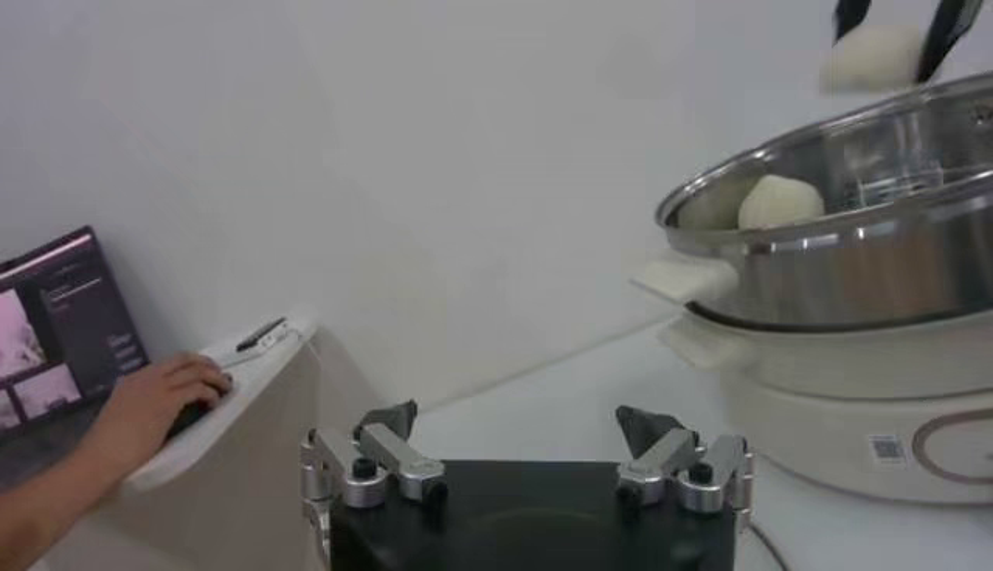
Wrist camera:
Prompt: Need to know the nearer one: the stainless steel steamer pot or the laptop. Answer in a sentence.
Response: Of the stainless steel steamer pot and the laptop, the camera is closer to the stainless steel steamer pot.

